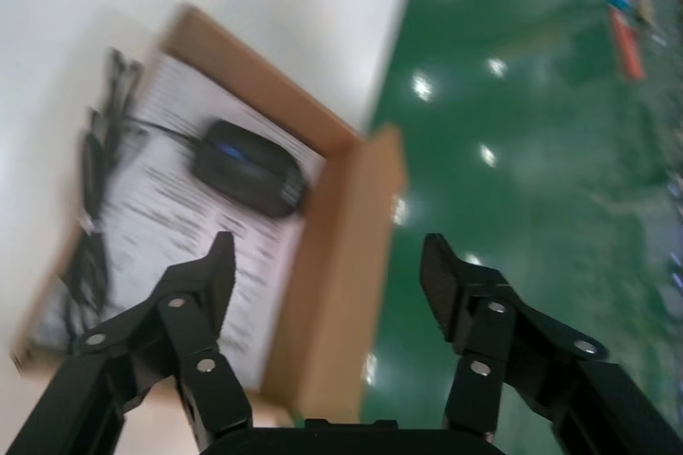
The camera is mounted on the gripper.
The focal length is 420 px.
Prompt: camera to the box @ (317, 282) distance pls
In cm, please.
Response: 29.6

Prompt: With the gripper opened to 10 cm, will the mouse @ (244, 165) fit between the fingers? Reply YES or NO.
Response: YES.

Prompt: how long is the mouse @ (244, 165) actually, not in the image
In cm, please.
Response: 8.5

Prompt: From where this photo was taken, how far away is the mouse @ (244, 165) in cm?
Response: 28.4

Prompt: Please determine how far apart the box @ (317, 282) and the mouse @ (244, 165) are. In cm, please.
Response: 9.6

